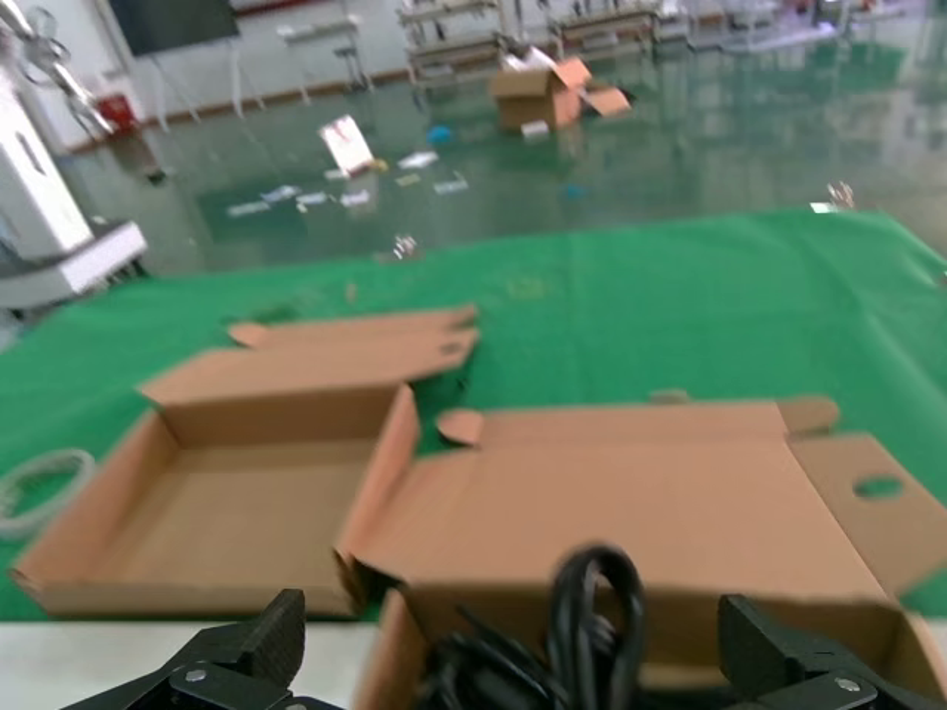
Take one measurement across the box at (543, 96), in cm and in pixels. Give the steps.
True size ≈ 59.9 cm
Endpoints: (497, 105), (578, 90)
Size in the image = √((578 − 497)² + (105 − 90)²) = 82 px
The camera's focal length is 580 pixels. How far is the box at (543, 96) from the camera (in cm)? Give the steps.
Distance = focal length × true size / size in the image = 580 × 59.9 / 82 = 423.7 cm
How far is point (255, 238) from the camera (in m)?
3.32
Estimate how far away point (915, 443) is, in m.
0.40
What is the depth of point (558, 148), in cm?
392.7
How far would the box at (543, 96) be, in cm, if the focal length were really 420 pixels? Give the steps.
Distance = focal length × true size / size in the image = 420 × 59.9 / 82 = 306.8 cm
